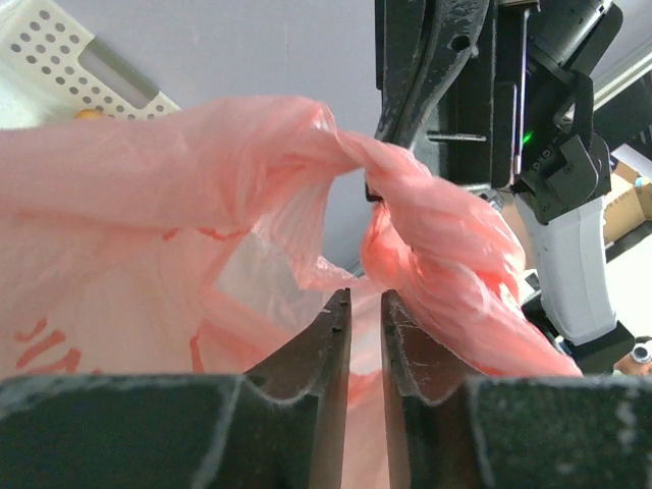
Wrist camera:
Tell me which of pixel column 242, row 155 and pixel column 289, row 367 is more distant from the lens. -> pixel column 242, row 155
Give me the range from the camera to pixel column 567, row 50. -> 10.4 in
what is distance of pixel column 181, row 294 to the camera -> 6.1 in
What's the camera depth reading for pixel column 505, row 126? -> 7.9 in
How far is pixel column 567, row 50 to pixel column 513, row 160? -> 4.7 in
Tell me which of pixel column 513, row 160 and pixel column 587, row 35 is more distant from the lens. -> pixel column 587, row 35
